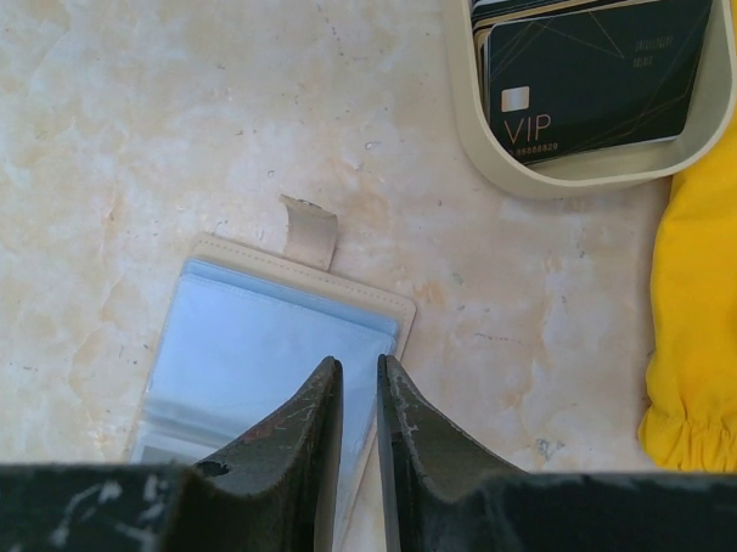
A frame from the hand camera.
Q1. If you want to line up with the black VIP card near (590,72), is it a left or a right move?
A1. right

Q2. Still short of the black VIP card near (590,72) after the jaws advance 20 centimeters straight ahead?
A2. no

